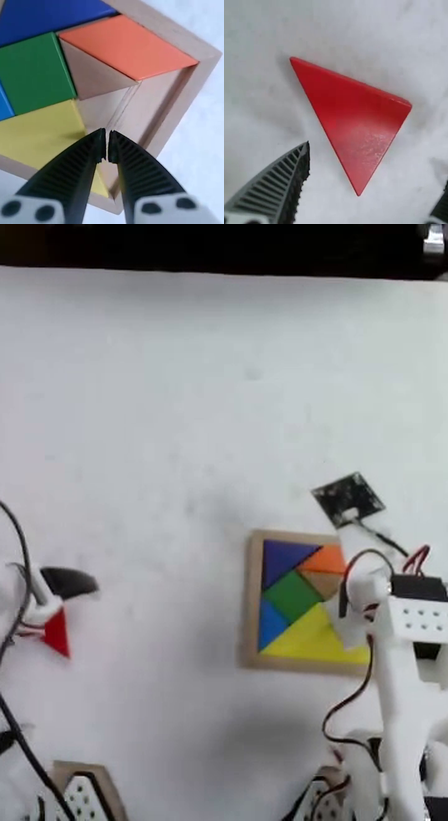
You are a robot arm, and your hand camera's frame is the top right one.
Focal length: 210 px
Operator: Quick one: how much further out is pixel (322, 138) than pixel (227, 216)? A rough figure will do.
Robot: about 6cm
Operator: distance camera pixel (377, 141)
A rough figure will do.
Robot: about 12cm
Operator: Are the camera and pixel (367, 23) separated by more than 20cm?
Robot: no
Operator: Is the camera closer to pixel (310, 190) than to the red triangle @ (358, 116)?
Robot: no
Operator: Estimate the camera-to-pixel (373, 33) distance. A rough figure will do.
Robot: about 11cm
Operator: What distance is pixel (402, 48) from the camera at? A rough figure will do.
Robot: about 11cm
